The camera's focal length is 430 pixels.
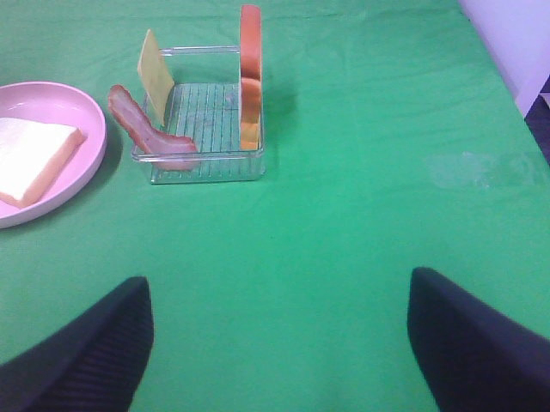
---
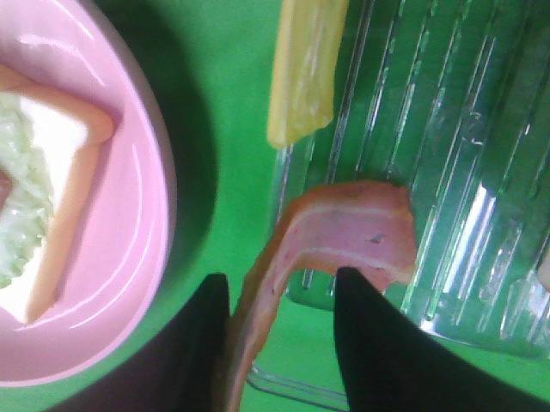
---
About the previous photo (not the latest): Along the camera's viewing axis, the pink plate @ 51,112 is 52.0 cm out.
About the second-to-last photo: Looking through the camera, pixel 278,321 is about 36.0 cm away.
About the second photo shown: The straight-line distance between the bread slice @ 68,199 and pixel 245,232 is 7.6 cm.
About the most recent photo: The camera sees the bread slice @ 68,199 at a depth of 18.2 cm.
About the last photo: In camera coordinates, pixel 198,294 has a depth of 10.3 cm.
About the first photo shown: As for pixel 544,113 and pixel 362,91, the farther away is pixel 544,113.
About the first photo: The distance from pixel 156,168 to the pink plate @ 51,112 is 17.9 cm.
